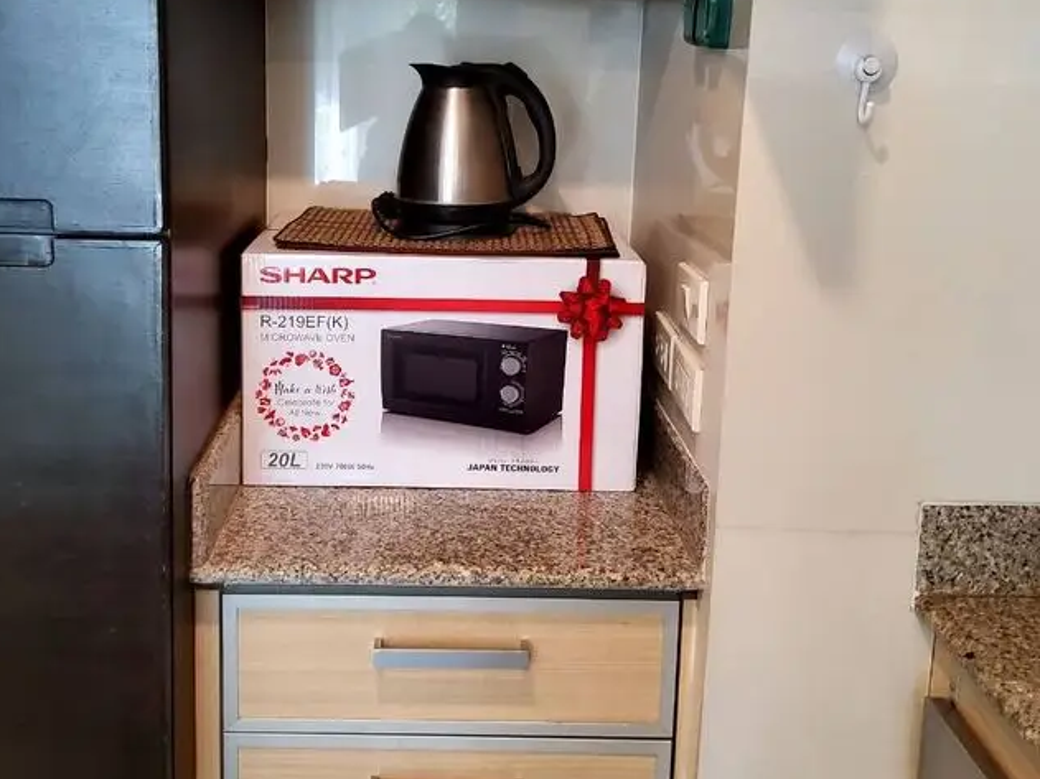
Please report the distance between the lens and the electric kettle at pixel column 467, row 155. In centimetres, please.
The range from the camera to the electric kettle at pixel column 467, row 155 is 176.0 centimetres.
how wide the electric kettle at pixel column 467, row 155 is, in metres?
The electric kettle at pixel column 467, row 155 measures 0.251 metres across.
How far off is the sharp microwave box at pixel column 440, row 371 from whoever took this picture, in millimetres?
The z-distance from the camera to the sharp microwave box at pixel column 440, row 371 is 1664 millimetres.
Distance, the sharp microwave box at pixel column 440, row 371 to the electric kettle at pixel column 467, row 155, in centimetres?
The estimated distance from the electric kettle at pixel column 467, row 155 to the sharp microwave box at pixel column 440, row 371 is 28.4 centimetres.
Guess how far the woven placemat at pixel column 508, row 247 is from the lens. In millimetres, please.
From the viewpoint of this photo, the woven placemat at pixel column 508, row 247 is 1686 millimetres away.
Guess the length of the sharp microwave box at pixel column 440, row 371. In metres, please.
Taking its longest dimension, the sharp microwave box at pixel column 440, row 371 measures about 0.473 metres.
